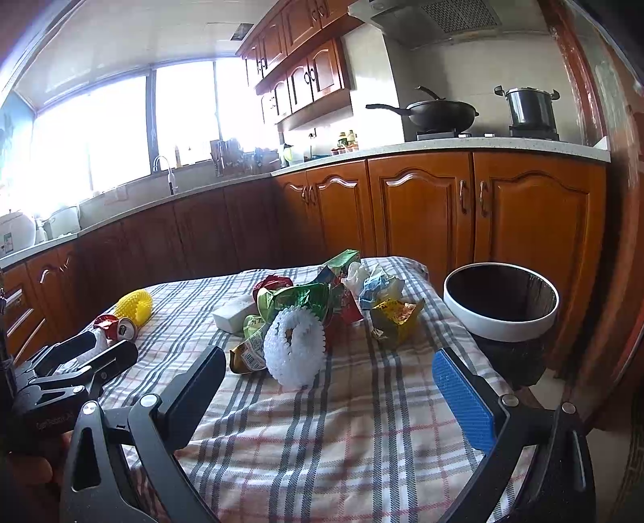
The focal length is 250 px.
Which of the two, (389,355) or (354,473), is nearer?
(354,473)

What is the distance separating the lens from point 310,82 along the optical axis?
129.7 cm

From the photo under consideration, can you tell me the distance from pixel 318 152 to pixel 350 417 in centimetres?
206.3

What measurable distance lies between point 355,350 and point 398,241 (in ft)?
2.468

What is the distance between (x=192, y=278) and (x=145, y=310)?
1.114 metres

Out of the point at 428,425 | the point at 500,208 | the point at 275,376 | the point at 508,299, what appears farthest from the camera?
the point at 500,208

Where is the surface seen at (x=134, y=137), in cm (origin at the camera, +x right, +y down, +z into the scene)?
(-162.0, -116.4, 136.2)

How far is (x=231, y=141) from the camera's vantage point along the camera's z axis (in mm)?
1663

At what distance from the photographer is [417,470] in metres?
0.136

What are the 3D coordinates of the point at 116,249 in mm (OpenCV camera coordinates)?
(-1252, -157, 1070)

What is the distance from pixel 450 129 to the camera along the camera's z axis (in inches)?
31.06

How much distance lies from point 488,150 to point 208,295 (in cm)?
84.4

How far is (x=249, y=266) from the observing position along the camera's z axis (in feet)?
5.410

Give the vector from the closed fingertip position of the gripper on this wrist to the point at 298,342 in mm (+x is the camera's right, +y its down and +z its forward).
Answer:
(-28, 25, 95)

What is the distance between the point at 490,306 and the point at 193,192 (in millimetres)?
1568

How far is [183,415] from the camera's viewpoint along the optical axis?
0.065 meters

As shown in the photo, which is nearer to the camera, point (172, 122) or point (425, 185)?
point (425, 185)

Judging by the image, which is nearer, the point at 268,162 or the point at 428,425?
the point at 428,425

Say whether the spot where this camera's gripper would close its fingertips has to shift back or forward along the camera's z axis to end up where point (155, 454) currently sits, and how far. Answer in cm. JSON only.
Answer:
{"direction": "back", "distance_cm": 9.0}

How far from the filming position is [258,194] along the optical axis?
5.131ft

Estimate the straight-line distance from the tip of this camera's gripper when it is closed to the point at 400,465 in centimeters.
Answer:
12.4

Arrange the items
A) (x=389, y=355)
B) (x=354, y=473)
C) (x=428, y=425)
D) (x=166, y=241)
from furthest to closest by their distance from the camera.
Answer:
(x=166, y=241) > (x=389, y=355) > (x=428, y=425) > (x=354, y=473)

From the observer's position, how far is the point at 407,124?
3.352ft

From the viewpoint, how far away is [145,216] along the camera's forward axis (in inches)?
45.61

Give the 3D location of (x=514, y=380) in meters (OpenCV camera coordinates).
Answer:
(0.244, 0.136, 0.235)

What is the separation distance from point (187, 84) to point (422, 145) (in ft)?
7.340

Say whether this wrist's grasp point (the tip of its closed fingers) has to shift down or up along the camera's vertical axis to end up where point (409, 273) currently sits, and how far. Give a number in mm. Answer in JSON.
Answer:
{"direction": "up", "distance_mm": 41}
